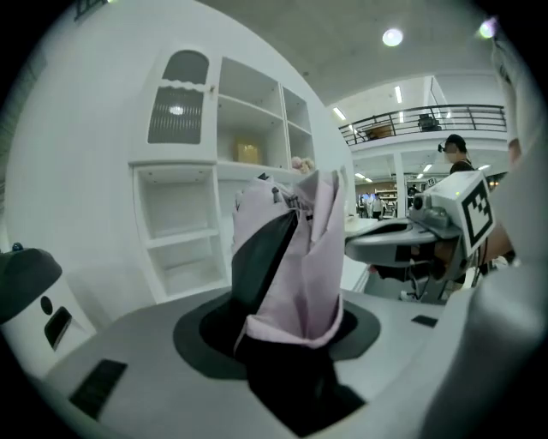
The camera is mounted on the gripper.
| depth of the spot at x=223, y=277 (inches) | 21.8 |
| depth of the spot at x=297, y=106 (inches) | 32.0 |
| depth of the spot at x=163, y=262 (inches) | 18.9 |
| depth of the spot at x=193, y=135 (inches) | 13.8 |
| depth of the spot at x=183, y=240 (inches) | 14.7 |
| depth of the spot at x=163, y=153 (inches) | 11.6 |
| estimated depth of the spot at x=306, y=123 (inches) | 31.8 |
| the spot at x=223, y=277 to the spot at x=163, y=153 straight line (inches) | 21.4 |
